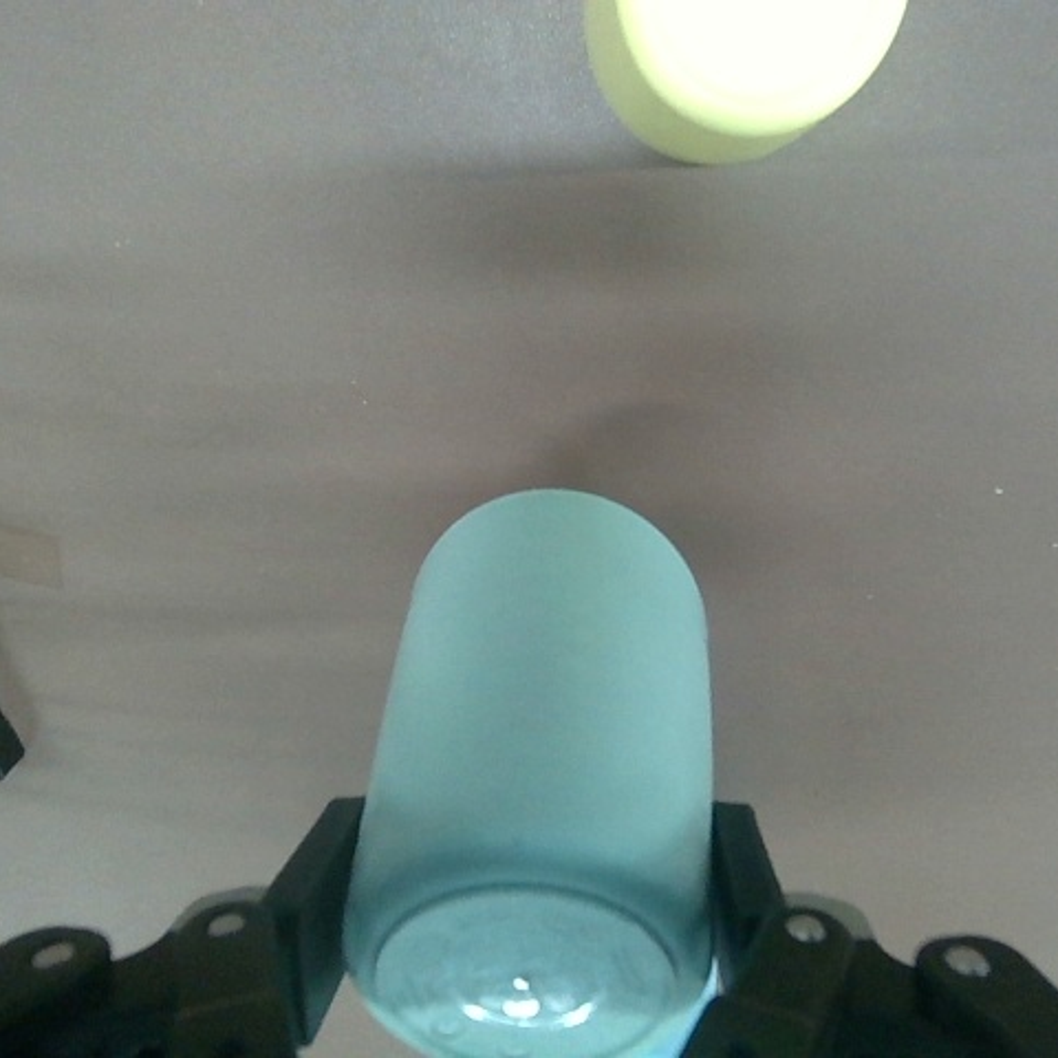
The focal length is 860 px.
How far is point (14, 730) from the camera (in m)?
0.350
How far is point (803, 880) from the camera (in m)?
0.380
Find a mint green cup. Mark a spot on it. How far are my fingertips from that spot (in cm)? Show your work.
Where the fingertips would meet: at (546, 843), depth ≈ 16.4 cm
Mint green cup: at (532, 891), depth ≈ 11.6 cm
Ahead = object depth − fingertip depth = 11.6 − 16.4 = -4.8 cm
Right of the fingertips ≈ 0.1 cm
Down from the fingertips ≈ -1.1 cm
Straight-line distance = √(ahead² + right² + down²) = √((-4.8)² + 0.1² + (-1.1)²) = 4.9 cm
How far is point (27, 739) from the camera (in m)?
0.352
